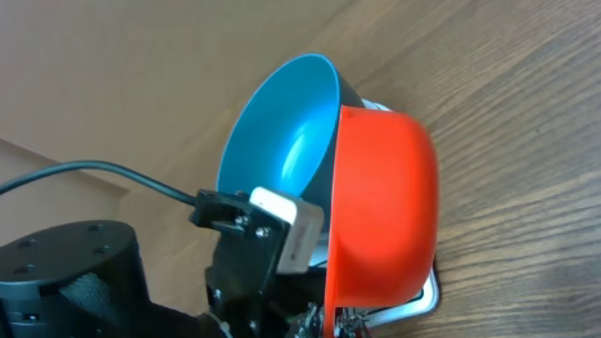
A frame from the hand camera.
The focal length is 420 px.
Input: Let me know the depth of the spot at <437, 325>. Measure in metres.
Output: 0.287 m.
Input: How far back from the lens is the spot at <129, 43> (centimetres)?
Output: 66.5 cm.
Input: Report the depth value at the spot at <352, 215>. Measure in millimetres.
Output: 91 mm.
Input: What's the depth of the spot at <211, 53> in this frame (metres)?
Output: 0.668 m.
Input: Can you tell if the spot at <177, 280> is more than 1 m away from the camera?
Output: No.
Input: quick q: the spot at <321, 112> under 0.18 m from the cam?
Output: No.
